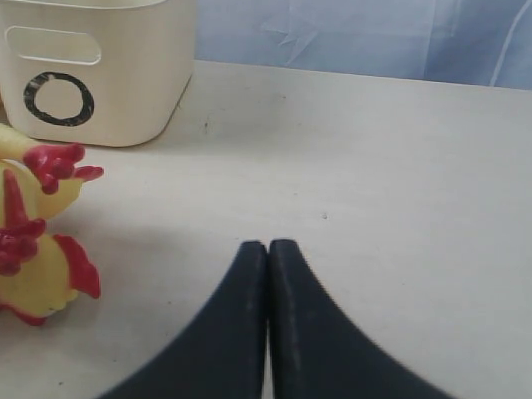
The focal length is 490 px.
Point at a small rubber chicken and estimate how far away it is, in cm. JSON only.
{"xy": [4, 255], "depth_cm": 24.6}
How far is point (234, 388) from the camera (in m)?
0.06
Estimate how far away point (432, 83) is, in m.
0.68
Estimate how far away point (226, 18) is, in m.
0.79
